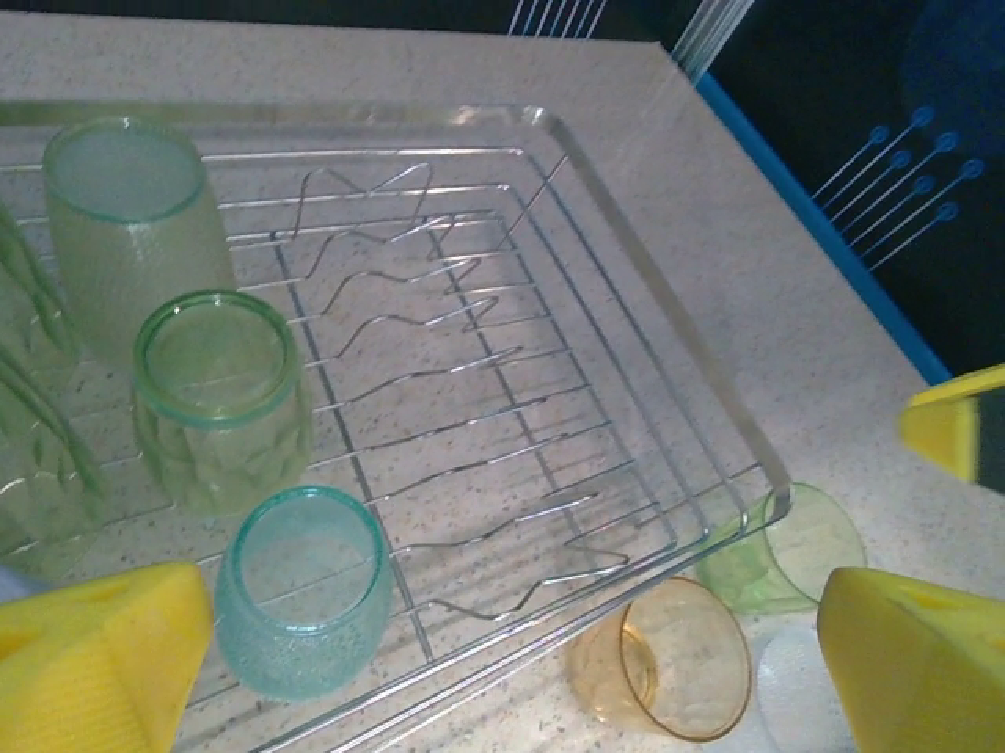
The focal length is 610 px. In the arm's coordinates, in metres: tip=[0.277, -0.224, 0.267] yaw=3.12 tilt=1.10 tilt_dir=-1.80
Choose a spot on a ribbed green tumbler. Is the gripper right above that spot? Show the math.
Ribbed green tumbler: at (217, 400)
Where the gripper would land: (332, 710)
Offset right in the picture: about -0.068 m
Offset up in the picture: about 0.099 m
Picture right, in the arm's axes = (cos(yaw), sin(yaw)) = (cos(3.12), sin(3.12)) = (-1.000, 0.022)
Picture up, in the arm's axes = (-sin(yaw), cos(yaw)) = (-0.022, -1.000)
Move = offset right * picture right + offset up * picture up = -0.068 * (-1.000, 0.022) + 0.099 * (-0.022, -1.000) = (0.066, -0.100) m
Goal = tip + move = (0.277, -0.224) + (0.066, -0.100) = (0.343, -0.324) m
Length of the move = sqrt(0.066^2 + (-0.100)^2) = 0.120 m
Lined up (within 0.02 m)? 0.120 >= 0.02, so no
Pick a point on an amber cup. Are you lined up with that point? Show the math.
Amber cup: at (660, 659)
Where the gripper would land: (332, 710)
Offset right in the picture: about 0.188 m
Offset up in the picture: about 0.037 m
Picture right, in the arm's axes = (cos(yaw), sin(yaw)) = (cos(3.12), sin(3.12)) = (-1.000, 0.022)
Picture up, in the arm's axes = (-sin(yaw), cos(yaw)) = (-0.022, -1.000)
Move = offset right * picture right + offset up * picture up = 0.188 * (-1.000, 0.022) + 0.037 * (-0.022, -1.000) = (-0.189, -0.033) m
Goal = tip + move = (0.277, -0.224) + (-0.189, -0.033) = (0.088, -0.257) m
Length of the move = sqrt((-0.189)^2 + (-0.033)^2) = 0.192 m
Lined up (within 0.02 m)? 0.192 >= 0.02, so no
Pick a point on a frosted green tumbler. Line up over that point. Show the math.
Frosted green tumbler: at (123, 220)
Where the gripper would land: (332, 710)
Offset right in the picture: about -0.117 m
Offset up in the picture: about 0.156 m
Picture right, in the arm's axes = (cos(yaw), sin(yaw)) = (cos(3.12), sin(3.12)) = (-1.000, 0.022)
Picture up, in the arm's axes = (-sin(yaw), cos(yaw)) = (-0.022, -1.000)
Move = offset right * picture right + offset up * picture up = -0.117 * (-1.000, 0.022) + 0.156 * (-0.022, -1.000) = (0.114, -0.159) m
Goal = tip + move = (0.277, -0.224) + (0.114, -0.159) = (0.391, -0.383) m
Length of the move = sqrt(0.114^2 + (-0.159)^2) = 0.196 m
Lined up to begin with (within 0.02 m)? 0.196 >= 0.02, so no
